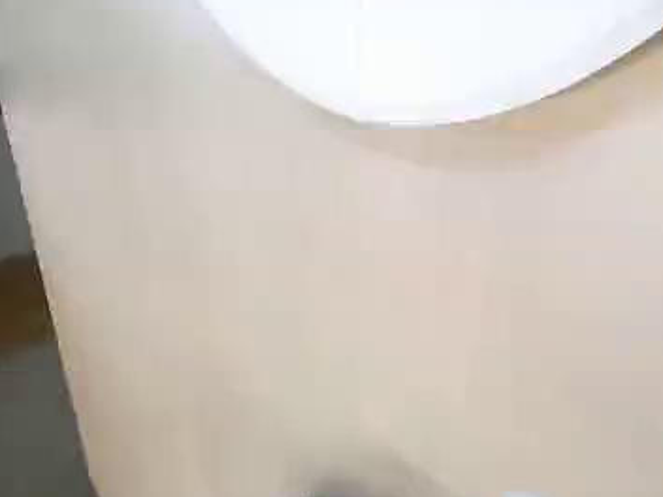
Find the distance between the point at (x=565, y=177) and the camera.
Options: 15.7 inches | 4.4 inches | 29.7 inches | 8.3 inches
4.4 inches
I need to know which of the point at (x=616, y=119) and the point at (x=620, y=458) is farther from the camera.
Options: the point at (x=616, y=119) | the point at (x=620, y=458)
the point at (x=620, y=458)
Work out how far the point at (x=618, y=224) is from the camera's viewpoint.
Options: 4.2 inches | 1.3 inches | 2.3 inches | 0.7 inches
4.2 inches
